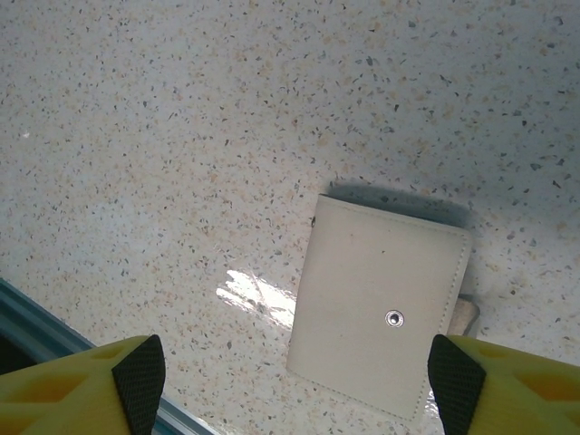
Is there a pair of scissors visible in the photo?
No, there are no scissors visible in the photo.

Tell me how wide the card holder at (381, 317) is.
Close to 7.8 centimeters.

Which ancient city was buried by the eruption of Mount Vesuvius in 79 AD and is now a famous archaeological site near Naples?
Pompeii

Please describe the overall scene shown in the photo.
A beige, wallet-like case with a metal snap lies on a pale speckled surface, with a bright reflection beside it. Two yellow and black gripper fingers extend into view from the lower left and lower right. A dark bluish-green strip crosses the lower-left corner.

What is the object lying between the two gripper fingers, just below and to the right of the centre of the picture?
It is a flat, pale beige wallet-like case with stitched edges and a round metal snap.

